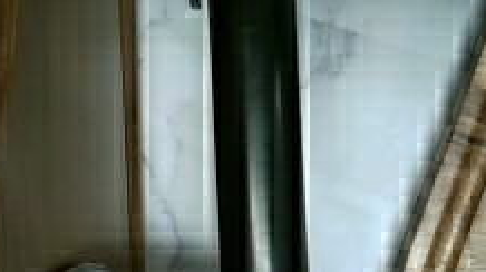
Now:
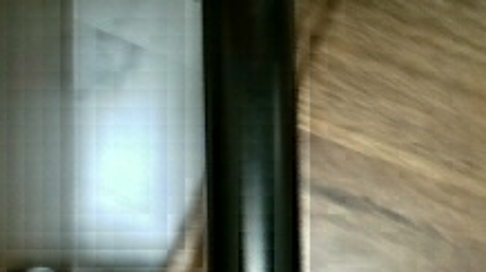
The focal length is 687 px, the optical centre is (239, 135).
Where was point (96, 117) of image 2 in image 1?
[320, 106]
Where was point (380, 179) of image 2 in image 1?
out of view
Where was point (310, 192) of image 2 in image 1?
out of view
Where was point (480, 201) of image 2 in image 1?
out of view
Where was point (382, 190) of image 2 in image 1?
out of view
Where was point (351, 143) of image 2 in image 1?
out of view
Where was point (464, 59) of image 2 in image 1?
out of view
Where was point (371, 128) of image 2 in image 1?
out of view
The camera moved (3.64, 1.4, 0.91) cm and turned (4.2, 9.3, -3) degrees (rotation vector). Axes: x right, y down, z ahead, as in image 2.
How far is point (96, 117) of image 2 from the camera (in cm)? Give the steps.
Match in image 1: (320, 106)
Lens distortion: small
Without the rotation = (320, 106) rotated by (-4.2, -9.3, 3) degrees = (208, 158)
Disparity in x = 208 − 96 = 112 px
Pixels from centre = 208 − 239 = -31 px
Depth = (focal length × move right − pixels from centre × move ahead) / disparity = (687 × 3.64 − (-31) × 0.91) / 112 = (2500.68 − (-28.21)) / 112 = 2528.89 / 112 = 22.6 cm
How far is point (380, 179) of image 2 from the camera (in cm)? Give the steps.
Match in image 1: out of view, so can't triangulate
Estimated depth ≈ 21.7 cm
